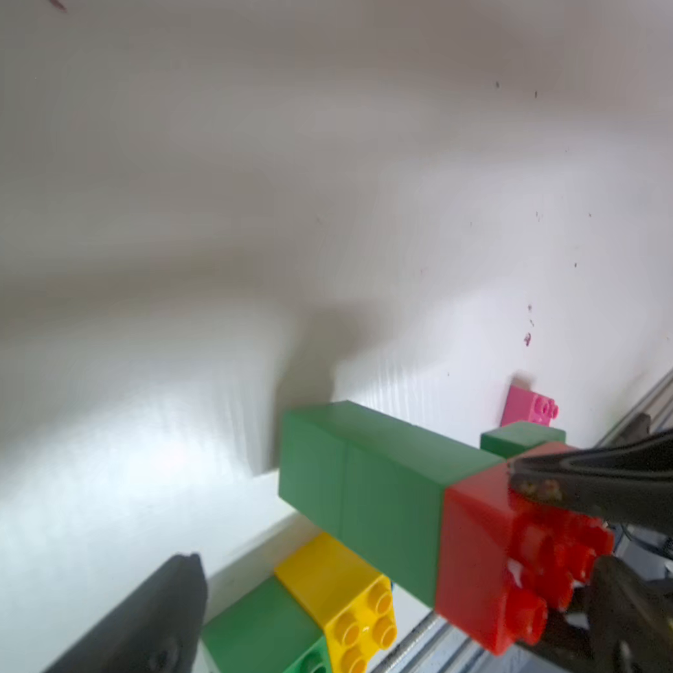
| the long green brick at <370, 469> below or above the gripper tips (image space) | above |
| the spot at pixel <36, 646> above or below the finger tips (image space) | below |
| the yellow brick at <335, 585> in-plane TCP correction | 2cm left / 7cm down |
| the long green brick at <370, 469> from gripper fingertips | 4cm |
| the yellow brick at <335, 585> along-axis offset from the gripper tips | 4cm |
